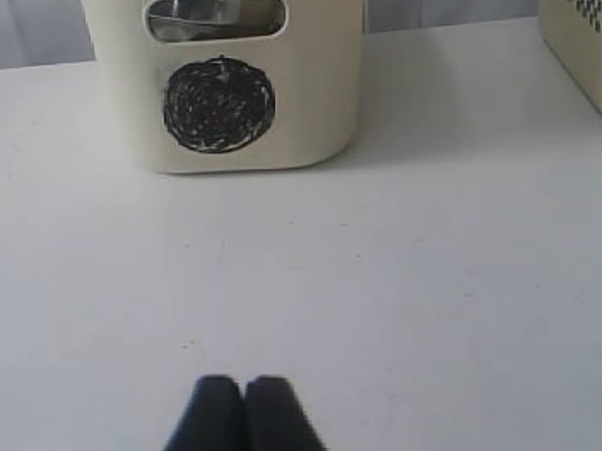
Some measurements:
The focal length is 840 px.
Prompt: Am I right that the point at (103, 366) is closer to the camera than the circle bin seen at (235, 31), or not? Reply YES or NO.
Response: YES

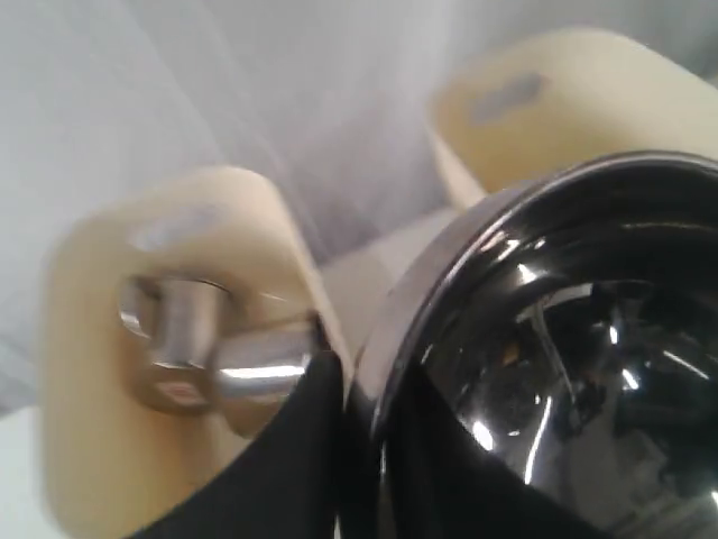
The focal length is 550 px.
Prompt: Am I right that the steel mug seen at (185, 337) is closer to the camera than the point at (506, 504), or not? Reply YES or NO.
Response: NO

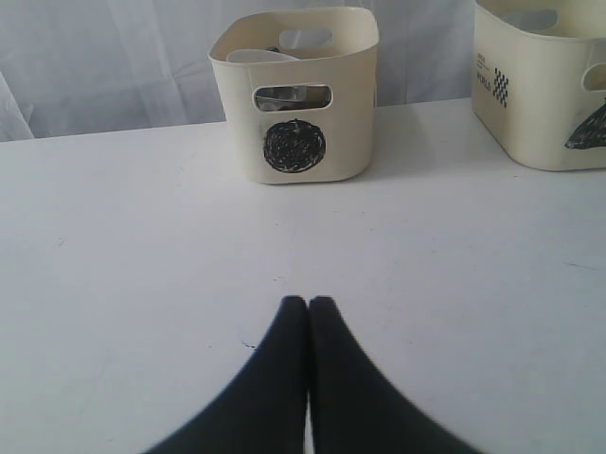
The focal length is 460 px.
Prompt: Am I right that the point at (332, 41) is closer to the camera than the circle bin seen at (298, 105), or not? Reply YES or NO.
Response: NO

